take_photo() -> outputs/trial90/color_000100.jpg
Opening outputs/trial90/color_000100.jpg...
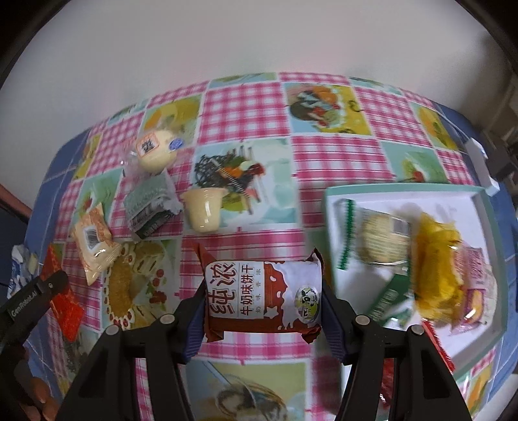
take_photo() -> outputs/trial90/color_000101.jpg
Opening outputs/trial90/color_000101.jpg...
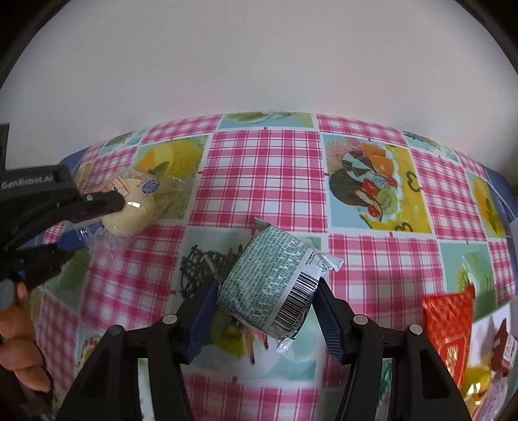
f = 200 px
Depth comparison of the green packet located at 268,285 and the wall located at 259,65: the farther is the wall.
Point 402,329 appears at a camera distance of 11.6 cm.
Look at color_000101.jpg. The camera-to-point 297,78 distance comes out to 19.1 cm.
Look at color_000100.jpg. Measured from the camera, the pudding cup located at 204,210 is 17.3 cm away.
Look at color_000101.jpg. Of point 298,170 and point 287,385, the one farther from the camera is point 298,170.
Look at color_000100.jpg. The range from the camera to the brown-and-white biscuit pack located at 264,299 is 9.6 cm.
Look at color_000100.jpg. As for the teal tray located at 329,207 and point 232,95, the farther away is point 232,95.
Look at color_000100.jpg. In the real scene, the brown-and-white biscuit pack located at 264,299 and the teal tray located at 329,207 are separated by 10.3 cm, point to point.
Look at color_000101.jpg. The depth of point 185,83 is 20.5 cm.
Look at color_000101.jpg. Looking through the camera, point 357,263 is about 14.7 cm away.
